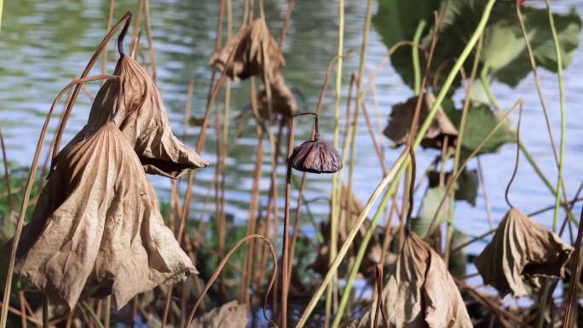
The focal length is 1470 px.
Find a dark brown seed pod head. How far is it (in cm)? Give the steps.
Position in the image: (315, 158)
Edge pixels: (291, 155), (341, 159)
Size in pixels = √((341 − 291)² + (159 − 155)²) = 50 px
True size ≈ 7.5 cm
Depth = focal length × true size ÷ size in pixels = 1470 × 7.5 ÷ 50 = 220.5 cm
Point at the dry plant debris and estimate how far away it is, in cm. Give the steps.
Position in the image: (100, 227)
Edge pixels: (96, 130), (101, 296)
Size in pixels = √((101 − 96)² + (296 − 130)²) = 166 px
True size ≈ 23.1 cm
Depth = focal length × true size ÷ size in pixels = 1470 × 23.1 ÷ 166 = 204.6 cm
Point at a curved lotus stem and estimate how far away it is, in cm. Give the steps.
Position in the image: (84, 72)
Edge pixels: (51, 164), (128, 11)
Size in pixels = √((128 − 51)² + (164 − 11)²) = 171 px
True size ≈ 25.0 cm
Depth = focal length × true size ÷ size in pixels = 1470 × 25.0 ÷ 171 = 214.9 cm
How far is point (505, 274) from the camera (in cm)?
302.0
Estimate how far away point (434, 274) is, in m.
2.47
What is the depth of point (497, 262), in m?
3.02
